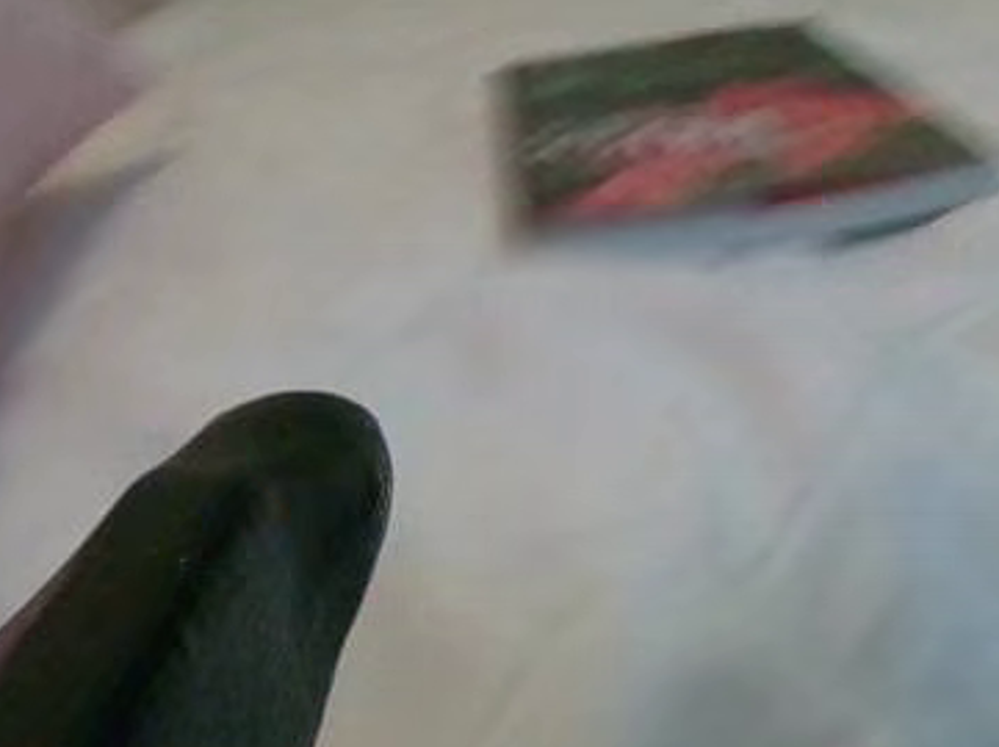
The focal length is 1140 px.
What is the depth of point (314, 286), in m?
0.343
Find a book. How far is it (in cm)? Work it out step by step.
Position in the image: (740, 136)
Endpoints: (508, 158), (941, 122)
Size in pixels = sqrt((941 - 508)^2 + (158 - 122)^2) = 434 px
Physical size: about 14.9 cm
Depth = focal length * physical size / size in pixels = 1140 * 14.9 / 434 = 39.1 cm
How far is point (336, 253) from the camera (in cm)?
36.6
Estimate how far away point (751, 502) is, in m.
0.235
